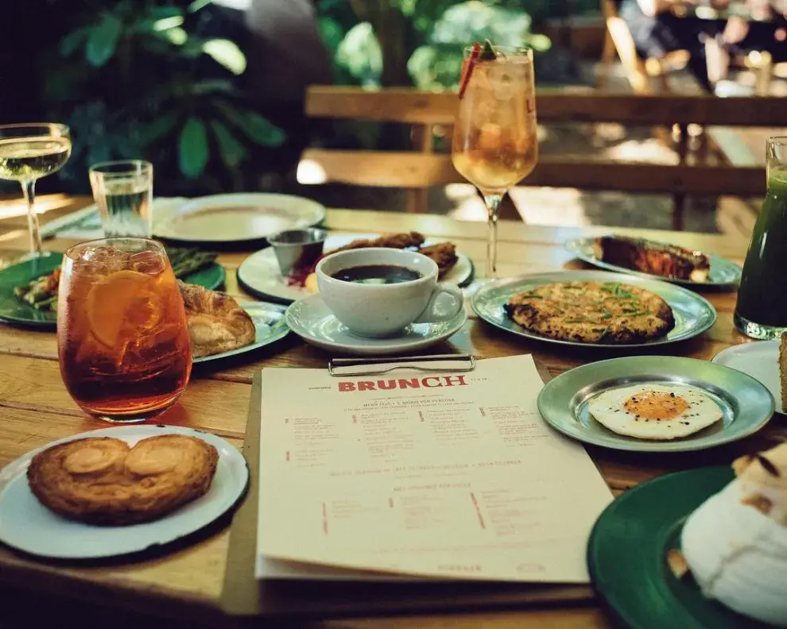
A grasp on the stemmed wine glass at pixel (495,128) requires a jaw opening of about 3 in.
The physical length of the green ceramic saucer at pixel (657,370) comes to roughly 7 in.
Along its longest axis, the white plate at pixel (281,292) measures 9 in.
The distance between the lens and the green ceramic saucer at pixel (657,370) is 37 in.
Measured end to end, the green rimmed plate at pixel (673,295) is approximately 9 in.
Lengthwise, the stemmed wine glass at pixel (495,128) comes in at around 9 in.
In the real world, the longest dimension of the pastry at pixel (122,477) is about 5 in.
